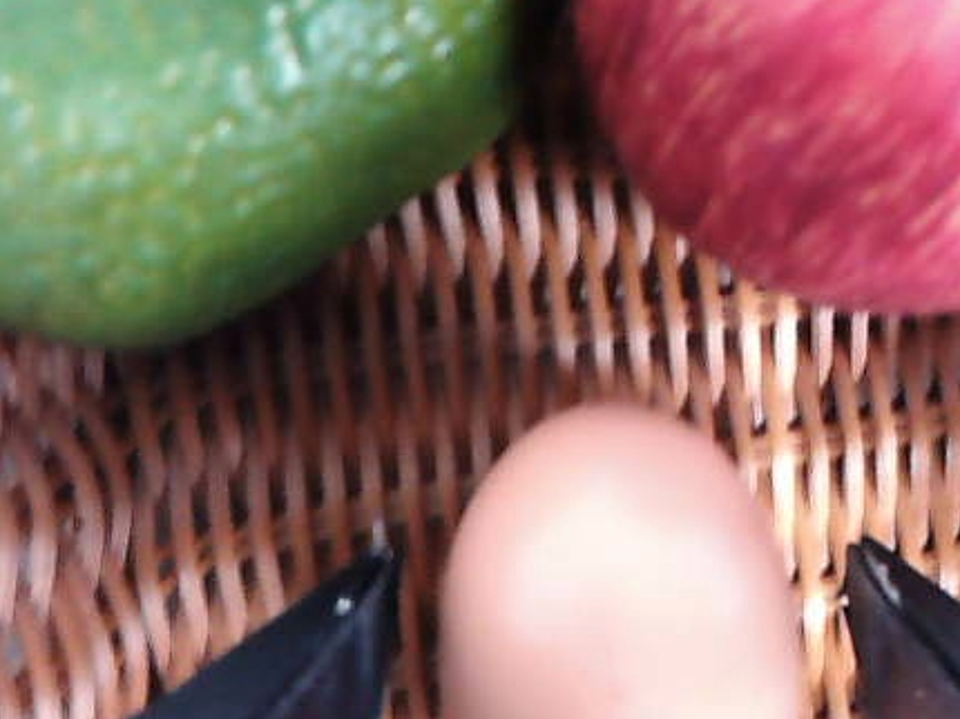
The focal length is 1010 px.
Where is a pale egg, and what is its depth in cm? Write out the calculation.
Pixel: (617, 644)
Edges: (440, 635), (798, 635)
Apparent size = 798 - 440 = 358 px
Physical size ≈ 4.1 cm
Depth = focal length × physical size / apparent size = 1010 × 4.1 / 358 = 11.6 cm
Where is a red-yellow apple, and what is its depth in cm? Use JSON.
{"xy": [941, 18], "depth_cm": 7.2}
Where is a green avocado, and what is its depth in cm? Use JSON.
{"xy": [184, 43], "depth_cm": 8.5}
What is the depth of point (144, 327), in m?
0.10
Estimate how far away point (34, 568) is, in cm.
12.6
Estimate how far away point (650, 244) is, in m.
0.14
